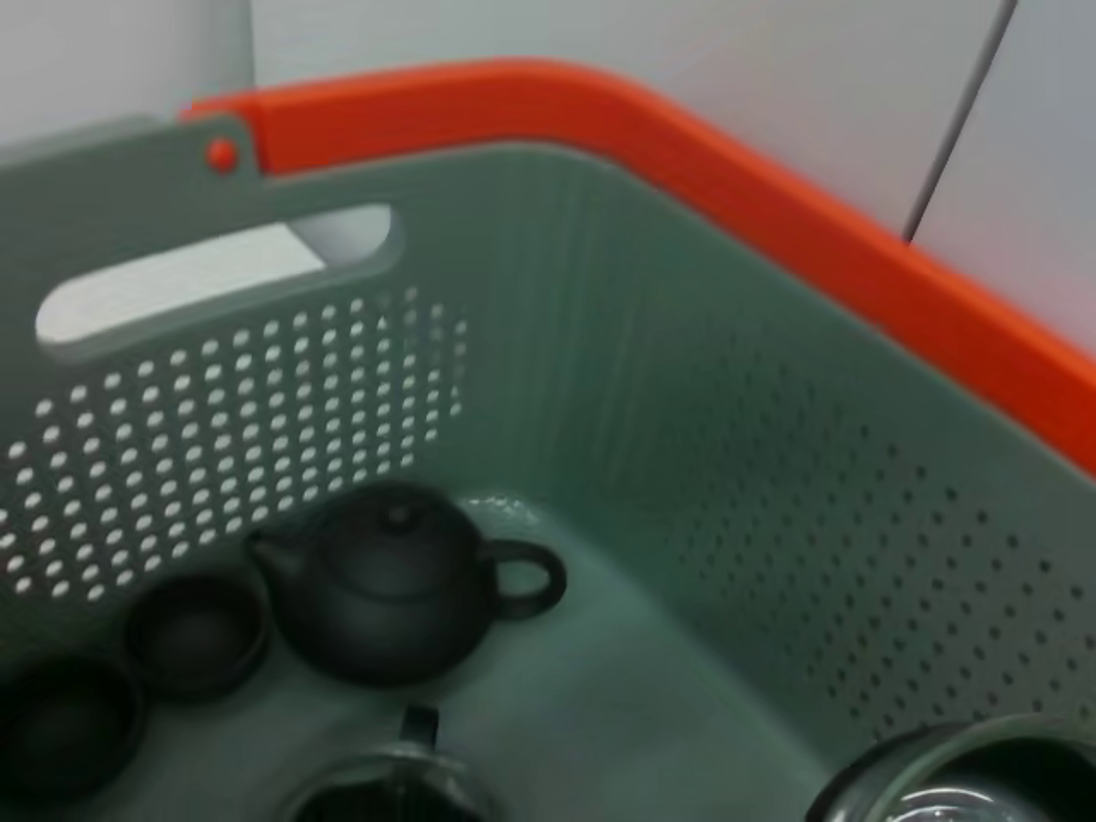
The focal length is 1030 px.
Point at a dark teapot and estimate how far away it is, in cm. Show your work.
Position in the image: (386, 595)
Edges: (283, 631), (498, 541)
Size in pixels = √((498 − 283)² + (631 − 541)²) = 233 px
Real size ≈ 7.6 cm
Distance = focal length × real size ÷ size in pixels = 1030 × 7.6 ÷ 233 = 33.6 cm
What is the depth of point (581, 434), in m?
0.39
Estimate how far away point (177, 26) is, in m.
0.57
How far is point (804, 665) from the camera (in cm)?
34.4
